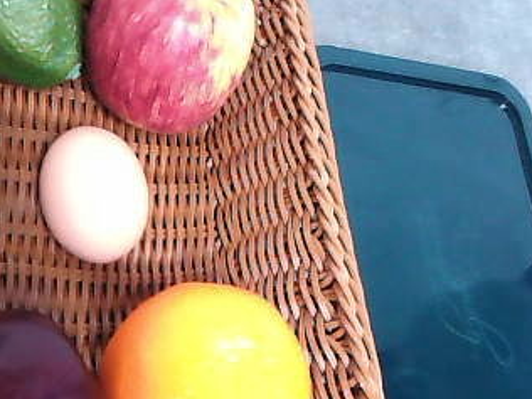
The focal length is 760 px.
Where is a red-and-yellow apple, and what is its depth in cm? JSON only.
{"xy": [169, 37], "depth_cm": 30.1}
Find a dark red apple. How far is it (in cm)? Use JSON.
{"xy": [9, 366], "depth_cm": 23.6}
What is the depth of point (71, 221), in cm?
29.5
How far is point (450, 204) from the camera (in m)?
0.43
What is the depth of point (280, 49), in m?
0.35
